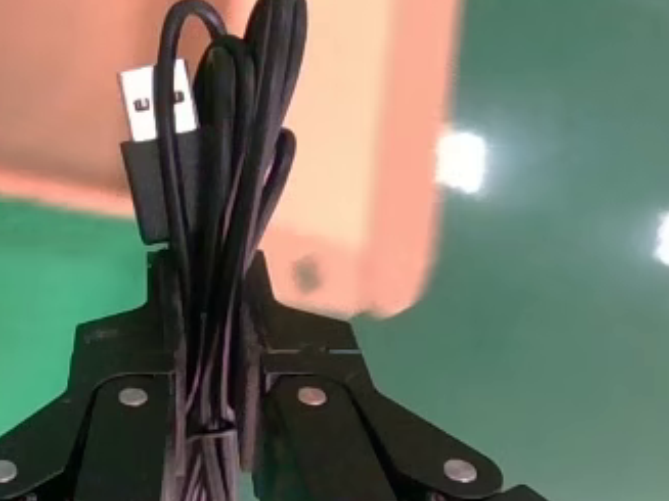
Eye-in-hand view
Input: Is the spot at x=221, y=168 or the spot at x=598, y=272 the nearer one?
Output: The spot at x=221, y=168
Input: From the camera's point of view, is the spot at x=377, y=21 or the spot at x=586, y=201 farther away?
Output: The spot at x=586, y=201
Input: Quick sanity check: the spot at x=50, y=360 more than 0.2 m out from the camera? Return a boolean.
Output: True
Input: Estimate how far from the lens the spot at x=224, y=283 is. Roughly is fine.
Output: 0.14 m
